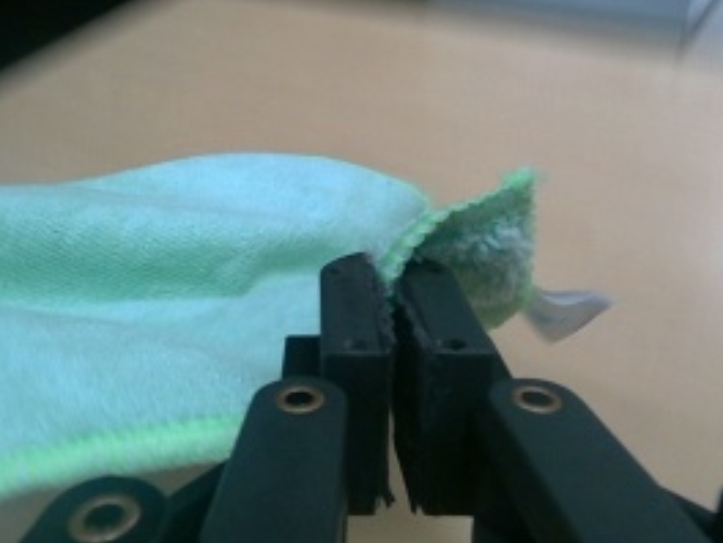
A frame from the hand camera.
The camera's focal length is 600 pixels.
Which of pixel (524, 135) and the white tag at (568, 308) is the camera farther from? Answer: pixel (524, 135)
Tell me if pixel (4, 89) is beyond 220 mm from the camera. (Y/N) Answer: Y
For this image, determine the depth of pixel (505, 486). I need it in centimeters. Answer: 7 cm
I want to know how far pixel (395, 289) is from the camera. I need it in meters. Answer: 0.10 m
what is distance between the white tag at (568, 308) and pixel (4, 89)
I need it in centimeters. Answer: 47 cm
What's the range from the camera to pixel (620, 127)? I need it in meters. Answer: 0.35 m
